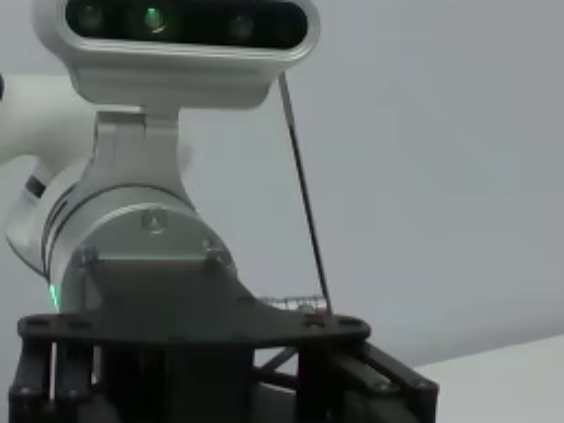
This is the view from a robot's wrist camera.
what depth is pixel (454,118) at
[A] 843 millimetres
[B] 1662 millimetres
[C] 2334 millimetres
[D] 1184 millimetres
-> [A] 843 millimetres
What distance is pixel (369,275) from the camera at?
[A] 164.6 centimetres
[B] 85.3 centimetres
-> [B] 85.3 centimetres
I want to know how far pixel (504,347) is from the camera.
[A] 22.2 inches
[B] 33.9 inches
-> [B] 33.9 inches
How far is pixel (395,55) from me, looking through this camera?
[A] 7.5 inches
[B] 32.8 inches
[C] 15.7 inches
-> [B] 32.8 inches
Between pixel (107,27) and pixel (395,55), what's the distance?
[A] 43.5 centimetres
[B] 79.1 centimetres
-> [A] 43.5 centimetres
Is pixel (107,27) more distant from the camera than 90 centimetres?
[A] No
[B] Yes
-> [A] No
